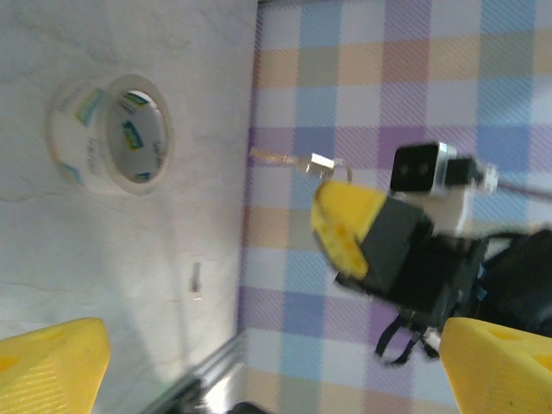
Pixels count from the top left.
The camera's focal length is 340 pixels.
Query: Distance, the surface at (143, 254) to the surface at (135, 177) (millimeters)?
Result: about 107 mm
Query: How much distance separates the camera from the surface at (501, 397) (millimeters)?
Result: about 70 mm
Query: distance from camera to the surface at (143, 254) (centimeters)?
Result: about 37.7 cm
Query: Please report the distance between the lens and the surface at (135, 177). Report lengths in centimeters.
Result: about 30.7 cm
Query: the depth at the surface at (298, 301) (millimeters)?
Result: about 711 mm
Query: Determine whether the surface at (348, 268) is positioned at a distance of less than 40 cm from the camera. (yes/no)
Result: yes
